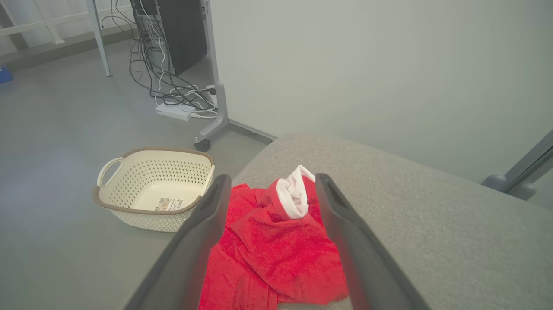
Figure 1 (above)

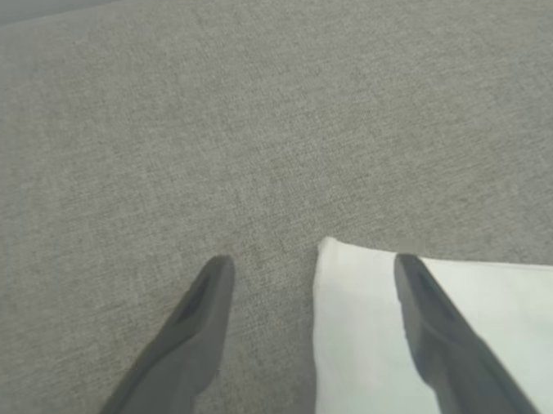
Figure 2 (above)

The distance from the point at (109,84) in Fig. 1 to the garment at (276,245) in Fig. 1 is 60.9 in.
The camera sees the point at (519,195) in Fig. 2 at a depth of 6.1 in.
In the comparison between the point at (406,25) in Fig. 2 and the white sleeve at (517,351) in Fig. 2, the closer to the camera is the white sleeve at (517,351) in Fig. 2.
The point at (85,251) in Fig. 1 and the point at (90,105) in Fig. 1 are 34.7 in apart.
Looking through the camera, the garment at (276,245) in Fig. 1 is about 7.9 in away.
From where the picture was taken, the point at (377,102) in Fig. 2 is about 6.8 in away.
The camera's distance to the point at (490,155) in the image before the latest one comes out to 21.0 in.
